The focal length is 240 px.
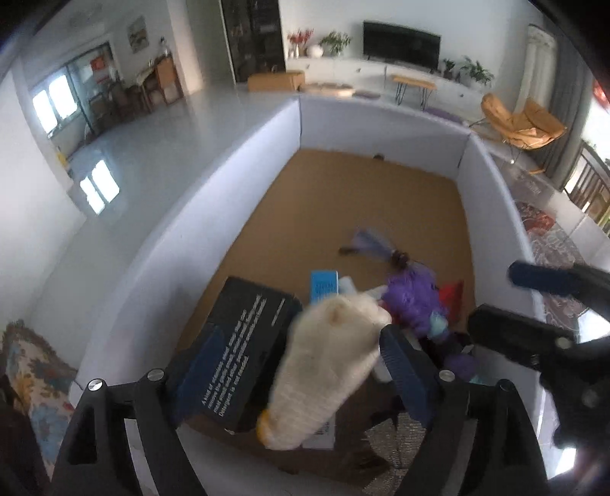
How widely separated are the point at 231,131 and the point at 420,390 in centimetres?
193.7

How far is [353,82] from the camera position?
2068 millimetres

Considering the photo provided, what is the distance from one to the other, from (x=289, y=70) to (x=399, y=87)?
1.343m

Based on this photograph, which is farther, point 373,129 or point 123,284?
point 373,129

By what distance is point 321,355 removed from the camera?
111mm

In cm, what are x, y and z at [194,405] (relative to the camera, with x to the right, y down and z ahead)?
(-3.8, 5.1, 6.8)

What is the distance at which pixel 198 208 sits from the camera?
220 mm

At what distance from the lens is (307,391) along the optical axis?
0.362ft

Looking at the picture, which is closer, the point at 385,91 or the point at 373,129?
the point at 373,129

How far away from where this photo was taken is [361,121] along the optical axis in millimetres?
315

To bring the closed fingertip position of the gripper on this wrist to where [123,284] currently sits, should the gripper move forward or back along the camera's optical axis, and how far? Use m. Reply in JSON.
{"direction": "forward", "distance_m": 0.035}

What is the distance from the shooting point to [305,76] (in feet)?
7.236

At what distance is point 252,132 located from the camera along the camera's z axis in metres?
0.271

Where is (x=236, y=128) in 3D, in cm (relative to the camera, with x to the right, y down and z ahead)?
(-49.0, -106.1, 159.1)

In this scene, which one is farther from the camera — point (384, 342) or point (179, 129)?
point (179, 129)

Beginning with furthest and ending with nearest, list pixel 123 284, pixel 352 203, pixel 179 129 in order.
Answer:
pixel 179 129, pixel 352 203, pixel 123 284

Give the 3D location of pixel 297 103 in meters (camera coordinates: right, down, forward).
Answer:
(-0.003, -0.265, 0.325)

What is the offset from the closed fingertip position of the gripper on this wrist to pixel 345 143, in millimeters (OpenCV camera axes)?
(79, -241, 231)

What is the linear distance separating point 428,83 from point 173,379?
2.857m

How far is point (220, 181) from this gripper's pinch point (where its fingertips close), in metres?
0.189

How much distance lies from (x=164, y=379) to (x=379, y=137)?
0.404 meters

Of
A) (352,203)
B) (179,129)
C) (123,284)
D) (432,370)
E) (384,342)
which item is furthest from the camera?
(179,129)

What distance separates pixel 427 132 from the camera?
0.945ft

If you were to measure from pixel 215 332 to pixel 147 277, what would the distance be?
13.2 centimetres

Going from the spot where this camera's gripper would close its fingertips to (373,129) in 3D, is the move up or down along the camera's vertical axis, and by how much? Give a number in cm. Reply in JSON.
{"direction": "up", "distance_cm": 25.1}

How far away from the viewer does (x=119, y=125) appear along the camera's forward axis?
2.237 m

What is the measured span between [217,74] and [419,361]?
12.413ft
